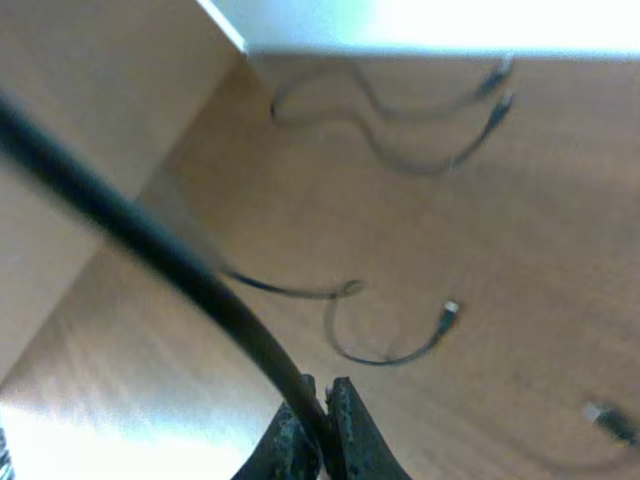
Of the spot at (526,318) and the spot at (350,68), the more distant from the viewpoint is the spot at (350,68).
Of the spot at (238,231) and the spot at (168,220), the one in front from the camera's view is the spot at (238,231).
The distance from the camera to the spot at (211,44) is 86.7 centimetres.
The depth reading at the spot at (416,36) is 57.4 centimetres.
